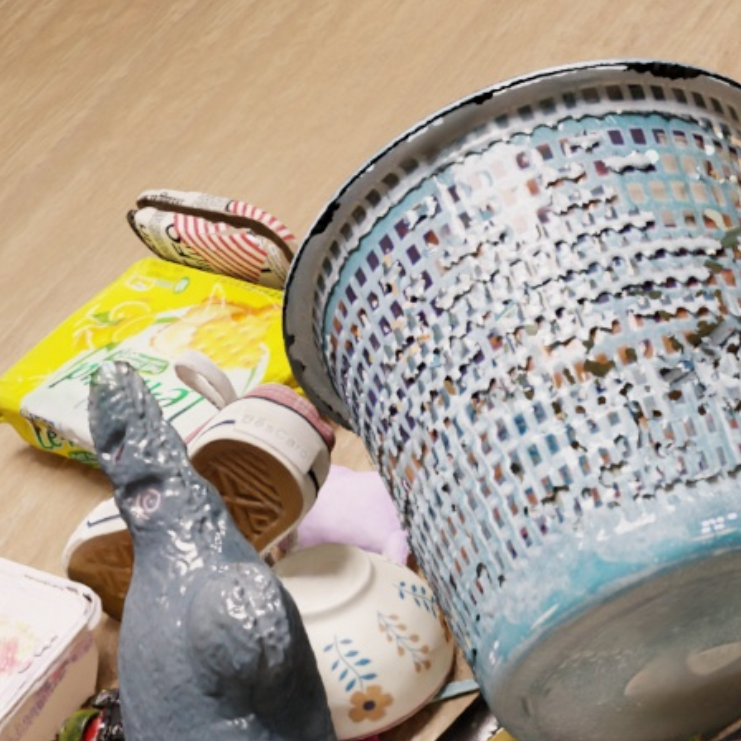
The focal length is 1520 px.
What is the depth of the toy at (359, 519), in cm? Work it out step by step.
Edges: (296, 531), (410, 550)
Real size parallel to the image plane ≈ 6.4 cm
Size in pixels = √((410 − 296)² + (550 − 531)²) = 116 px
Distance from the camera = focal length × real size / size in pixels = 1520 × 6.4 / 116 = 83.9 cm
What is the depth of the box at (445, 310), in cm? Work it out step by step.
Edges: (453, 190), (453, 426)
Real size parallel to the image plane ≈ 14.4 cm
Size in pixels = 426 − 190 = 236 px
Distance from the camera = focal length × real size / size in pixels = 1520 × 14.4 / 236 = 92.7 cm
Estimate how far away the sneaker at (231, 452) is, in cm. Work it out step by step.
Edges: (259, 386), (119, 616)
Real size parallel to the image plane ≈ 14.1 cm
Size in pixels = √((259 − 119)² + (616 − 386)²) = 269 px
Distance from the camera = focal length × real size / size in pixels = 1520 × 14.1 / 269 = 79.7 cm
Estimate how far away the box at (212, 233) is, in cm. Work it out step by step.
Edges: (128, 211), (295, 255)
Real size parallel to the image plane ≈ 11.7 cm
Size in pixels = √((295 − 128)² + (255 − 211)²) = 173 px
Distance from the camera = focal length × real size / size in pixels = 1520 × 11.7 / 173 = 102.8 cm
